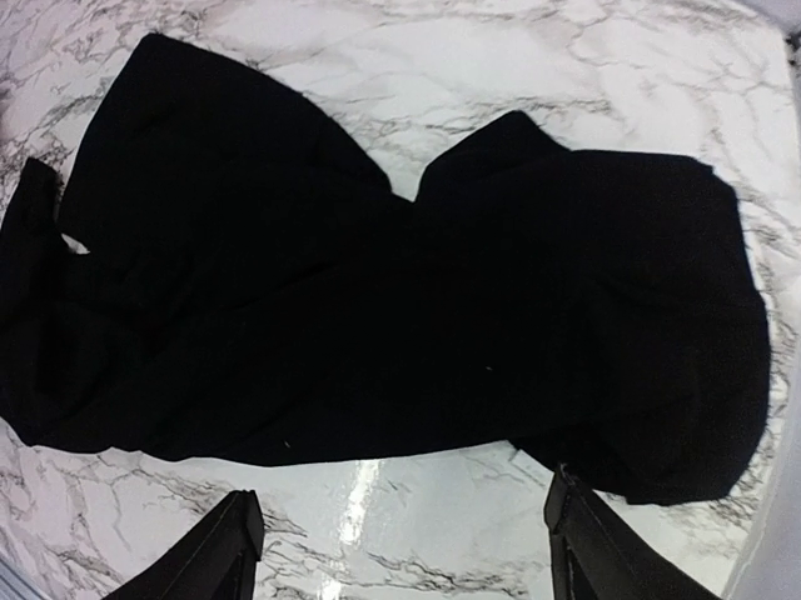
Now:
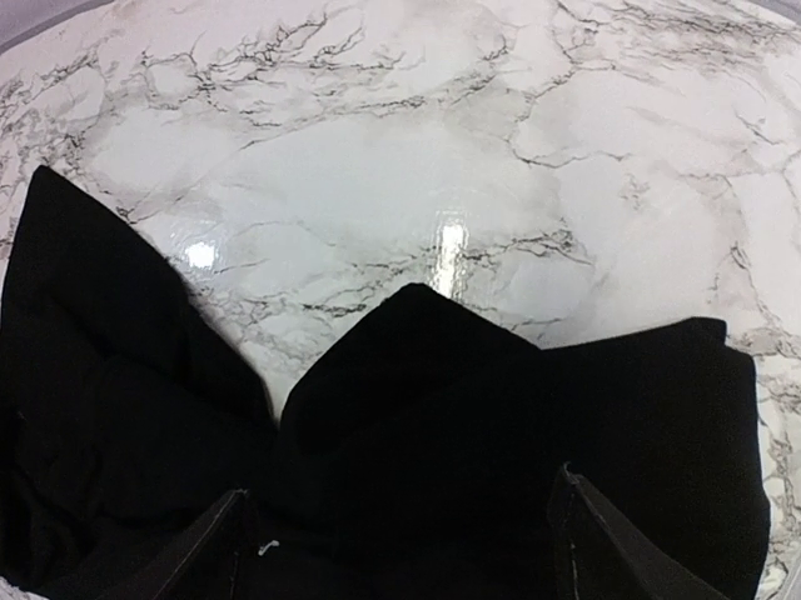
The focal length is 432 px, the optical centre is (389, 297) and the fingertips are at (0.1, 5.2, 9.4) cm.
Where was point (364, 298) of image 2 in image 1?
[473, 123]
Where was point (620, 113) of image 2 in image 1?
[637, 43]
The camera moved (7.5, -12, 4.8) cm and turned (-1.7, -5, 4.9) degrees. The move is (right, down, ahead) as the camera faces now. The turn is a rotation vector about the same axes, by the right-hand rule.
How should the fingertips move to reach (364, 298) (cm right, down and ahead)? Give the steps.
In image 1: (473, 123)
Lens distortion: too large to triangulate
Depth ≈ 19.2 cm
Right of the camera = (x - centre x) * depth / focal length = (364 - 389) * 19.2 / 432 = -1.1 cm
Down from the camera = (y - centre y) * depth / focal length = (298 - 297) * 19.2 / 432 = 0.0 cm
Offset = (right, down, depth) - fingertips = (-1.1, 0.0, 19.2) - (0.1, 5.2, 9.4) = (-1.2, -5.2, 9.8) cm
Between the fingers? no
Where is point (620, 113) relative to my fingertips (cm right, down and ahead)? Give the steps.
In image 1: (637, 43)
Lens distortion: too large to triangulate
Depth ≈ 17.1 cm
Right of the camera ≈ 10.9 cm
Down from the camera ≈ -8.7 cm
Offset = (right, down, depth) - fingertips = (10.9, -8.7, 17.1) - (0.1, 5.2, 9.4) = (10.8, -13.9, 7.7) cm
Between the fingers? no
